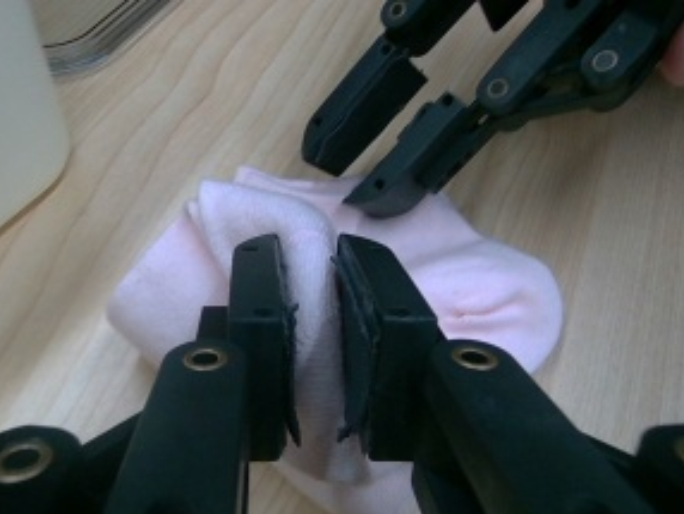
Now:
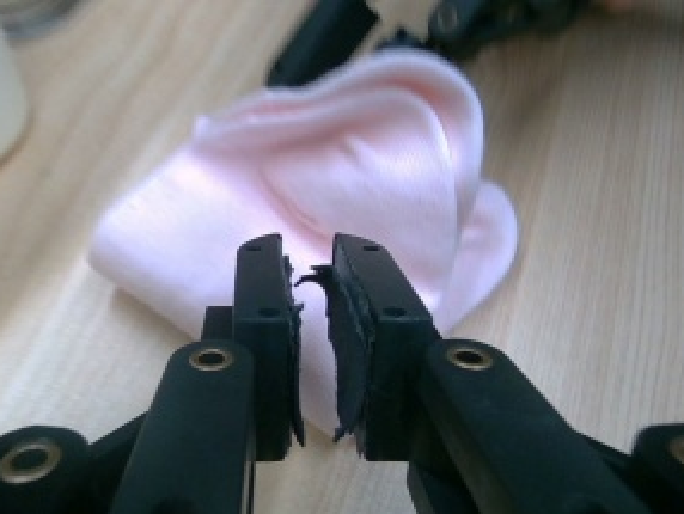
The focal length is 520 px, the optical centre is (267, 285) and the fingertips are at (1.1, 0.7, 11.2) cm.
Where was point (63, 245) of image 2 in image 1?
[96, 287]
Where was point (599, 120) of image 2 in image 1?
[645, 181]
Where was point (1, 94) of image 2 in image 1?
[45, 134]
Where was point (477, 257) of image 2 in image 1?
[519, 336]
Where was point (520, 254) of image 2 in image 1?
[561, 321]
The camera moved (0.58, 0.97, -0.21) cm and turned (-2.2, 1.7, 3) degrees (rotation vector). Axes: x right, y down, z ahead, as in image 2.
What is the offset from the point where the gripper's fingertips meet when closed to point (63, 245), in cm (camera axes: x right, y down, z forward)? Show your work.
Same point in image 1: (96, 287)
Lens distortion: small
Without the rotation = (96, 287) rotated by (2.2, -1.7, -3) degrees = (79, 276)
Shift in y = 276 - 245 = 31 px
Pixels from centre = 276 - 285 = -9 px
Depth = (focal length * move down - pixels from centre * move ahead) / shift = (520 * 0.97 - (-9) * (-0.21)) / 31 = (504.4 - 1.89) / 31 = 502.51 / 31 = 16.2 cm
Right of the camera = (x - centre x) * depth / focal length = (63 - 267) * 16.2 / 520 = -6.4 cm
Down from the camera = (y - centre y) * depth / focal length = (245 - 285) * 16.2 / 520 = -1.2 cm
From the fingertips = (right, down, depth) - fingertips = (-6.4, -1.2, 16.2) - (1.1, 0.7, 11.2) = (-7.5, -1.9, 5.0) cm
Between the fingers? no
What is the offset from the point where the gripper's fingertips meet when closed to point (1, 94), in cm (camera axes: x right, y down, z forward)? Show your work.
Same point in image 1: (45, 134)
Lens distortion: small
Without the rotation = (45, 134) rotated by (2.2, -1.7, -3) degrees = (15, 122)
Shift in y = 122 - 94 = 28 px
Pixels from centre = 122 - 285 = -163 px
Depth = (focal length * move down - pixels from centre * move ahead) / shift = (520 * 0.97 - (-163) * (-0.21)) / 28 = (504.4 - 34.23) / 28 = 470.17 / 28 = 16.8 cm
Right of the camera: about -8.7 cm
Down from the camera: about -6.3 cm
From the fingertips = (right, down, depth) - fingertips = (-8.7, -6.3, 16.8) - (1.1, 0.7, 11.2) = (-9.8, -7.0, 5.6) cm
Between the fingers? no
